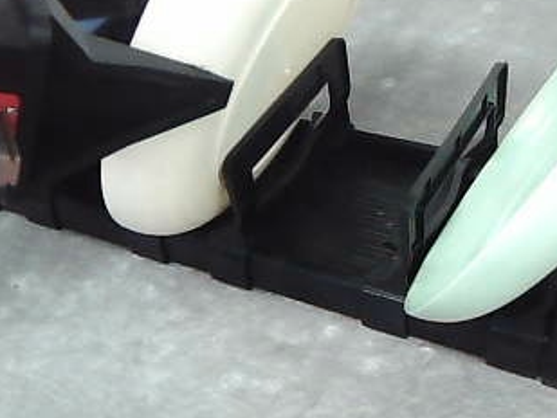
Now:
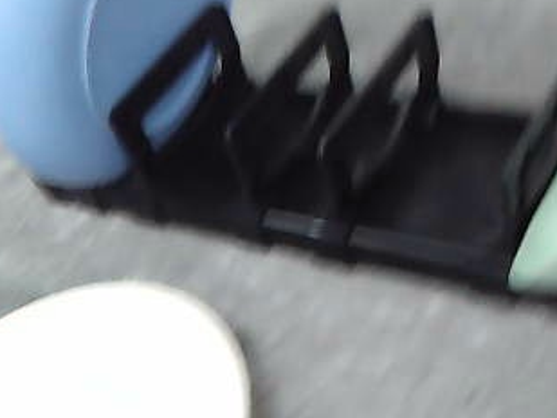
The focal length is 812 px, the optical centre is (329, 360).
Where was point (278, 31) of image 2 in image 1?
hidden
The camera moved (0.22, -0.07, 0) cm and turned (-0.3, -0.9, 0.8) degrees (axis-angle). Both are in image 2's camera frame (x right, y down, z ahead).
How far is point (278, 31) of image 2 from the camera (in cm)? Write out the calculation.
In image 1: hidden, so can't triangulate
Estimated depth ≈ 56.4 cm
